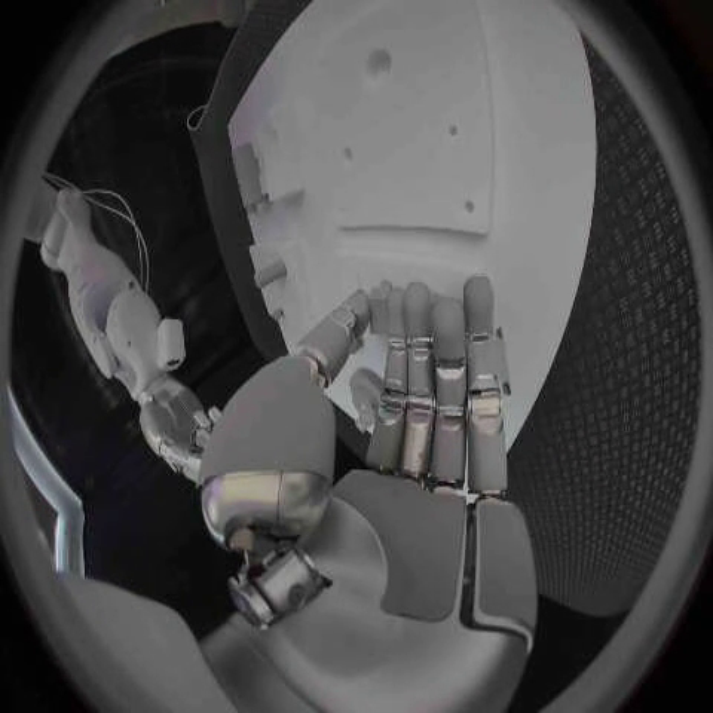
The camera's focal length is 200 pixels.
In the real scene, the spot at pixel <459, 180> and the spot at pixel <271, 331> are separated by 0.438 meters, point to point.
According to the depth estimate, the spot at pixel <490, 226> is 0.080 meters from the camera.
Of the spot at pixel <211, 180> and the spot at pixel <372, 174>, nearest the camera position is the spot at pixel <372, 174>.
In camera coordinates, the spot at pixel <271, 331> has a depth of 0.432 meters.
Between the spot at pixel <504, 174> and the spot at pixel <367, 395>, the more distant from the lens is the spot at pixel <367, 395>.
